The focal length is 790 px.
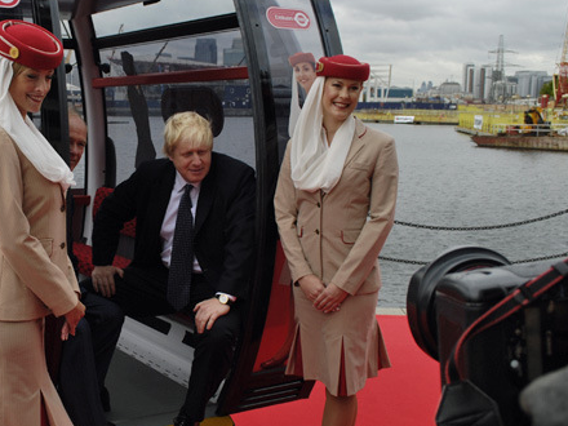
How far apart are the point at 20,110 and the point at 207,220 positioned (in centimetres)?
113

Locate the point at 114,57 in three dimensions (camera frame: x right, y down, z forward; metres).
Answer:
(-1.14, -1.05, 5.24)

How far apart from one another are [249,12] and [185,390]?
1.91 m

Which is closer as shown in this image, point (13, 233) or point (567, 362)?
point (567, 362)

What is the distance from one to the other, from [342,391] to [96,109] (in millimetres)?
3123

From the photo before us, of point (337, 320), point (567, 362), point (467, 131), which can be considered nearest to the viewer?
point (567, 362)

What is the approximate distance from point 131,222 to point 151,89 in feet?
2.83

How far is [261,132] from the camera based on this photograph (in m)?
3.24

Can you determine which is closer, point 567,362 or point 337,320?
point 567,362

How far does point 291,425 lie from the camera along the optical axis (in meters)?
4.01

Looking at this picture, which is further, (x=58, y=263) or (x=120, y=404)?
(x=120, y=404)

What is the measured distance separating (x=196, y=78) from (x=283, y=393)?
177 centimetres

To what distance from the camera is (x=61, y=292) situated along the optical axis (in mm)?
2588

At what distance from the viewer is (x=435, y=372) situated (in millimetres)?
4870

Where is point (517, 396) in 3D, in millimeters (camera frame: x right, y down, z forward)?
(367, 291, 1263)

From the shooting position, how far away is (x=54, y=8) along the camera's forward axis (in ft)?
9.26

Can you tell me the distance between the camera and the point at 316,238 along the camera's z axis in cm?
321

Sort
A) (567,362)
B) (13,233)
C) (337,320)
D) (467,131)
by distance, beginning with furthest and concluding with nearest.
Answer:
(467,131) → (337,320) → (13,233) → (567,362)

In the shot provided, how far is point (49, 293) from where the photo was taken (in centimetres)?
257

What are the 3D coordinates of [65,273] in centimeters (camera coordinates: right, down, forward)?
(-76, 21, 270)

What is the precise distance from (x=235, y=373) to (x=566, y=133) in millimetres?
37477

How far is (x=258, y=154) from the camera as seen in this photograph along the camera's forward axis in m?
3.25

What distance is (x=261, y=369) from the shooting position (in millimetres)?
3567
